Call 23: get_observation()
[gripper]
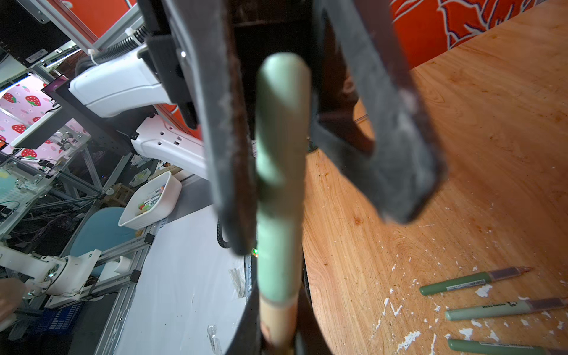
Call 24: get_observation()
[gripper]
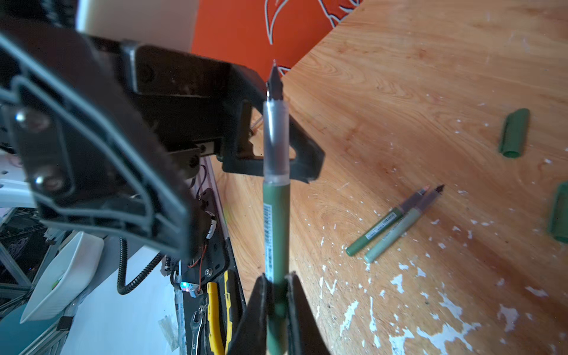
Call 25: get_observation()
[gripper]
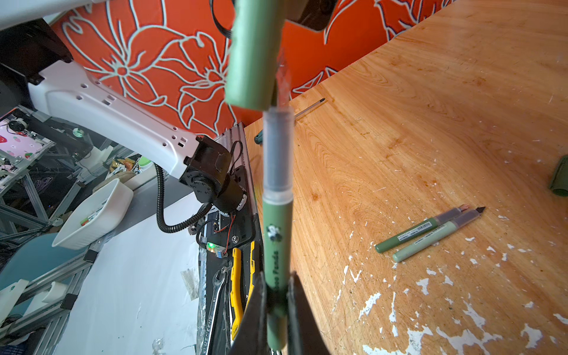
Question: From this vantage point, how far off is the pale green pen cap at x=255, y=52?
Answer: Roughly 5.2 centimeters from the viewpoint.

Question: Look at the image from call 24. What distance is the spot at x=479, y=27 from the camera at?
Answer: I'd say 31.9 centimeters.

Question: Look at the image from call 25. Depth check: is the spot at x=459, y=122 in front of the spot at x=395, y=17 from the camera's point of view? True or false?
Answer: True.

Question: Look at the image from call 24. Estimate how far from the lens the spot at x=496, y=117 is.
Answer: It's about 24.4 centimeters away.

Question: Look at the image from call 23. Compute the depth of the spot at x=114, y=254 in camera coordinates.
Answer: About 69.3 centimeters from the camera.

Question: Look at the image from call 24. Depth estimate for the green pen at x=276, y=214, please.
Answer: Depth: 7.8 centimeters.

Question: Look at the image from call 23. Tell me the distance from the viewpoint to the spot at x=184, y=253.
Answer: About 55.5 centimeters from the camera.

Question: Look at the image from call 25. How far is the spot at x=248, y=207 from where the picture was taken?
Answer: Its depth is about 41.3 centimeters.

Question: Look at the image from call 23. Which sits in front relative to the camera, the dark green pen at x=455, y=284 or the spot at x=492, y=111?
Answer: The dark green pen at x=455, y=284 sits closer.

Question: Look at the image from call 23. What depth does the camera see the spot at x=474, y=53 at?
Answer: About 47.7 centimeters.

